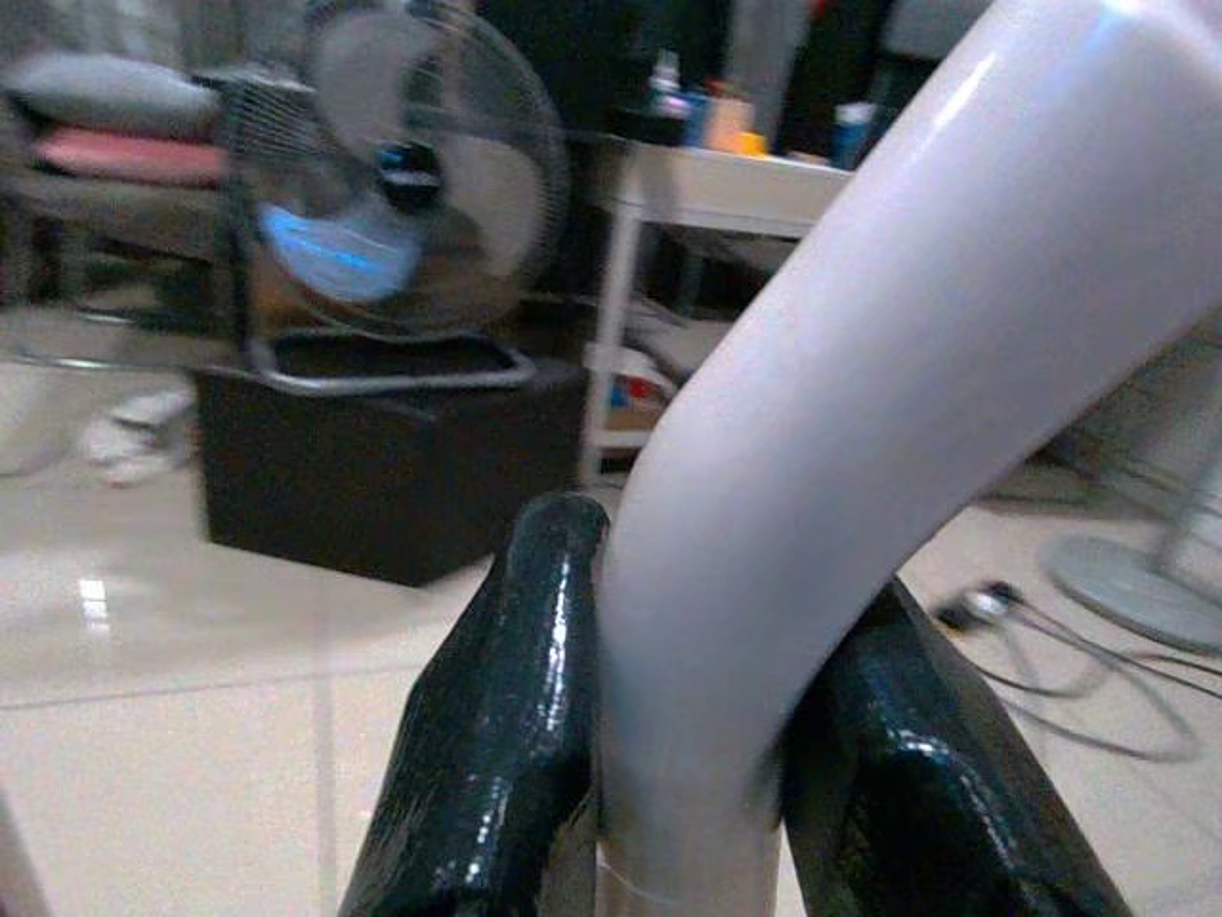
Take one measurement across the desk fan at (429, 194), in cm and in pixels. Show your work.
Actual size ≈ 43.3 cm
Edges: (229, 201), (565, 190)
Size in the image = √((565 − 229)² + (201 − 190)²) = 336 px
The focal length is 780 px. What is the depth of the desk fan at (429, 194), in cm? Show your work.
Depth = focal length × actual size ÷ size in the image = 780 × 43.3 ÷ 336 = 100.5 cm
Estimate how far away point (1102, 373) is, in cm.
6.1
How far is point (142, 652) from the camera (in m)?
0.949
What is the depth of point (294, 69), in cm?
92.9
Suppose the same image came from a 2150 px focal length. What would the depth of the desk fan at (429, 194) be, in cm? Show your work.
Depth = focal length × actual size ÷ size in the image = 2150 × 43.3 ÷ 336 = 277.1 cm
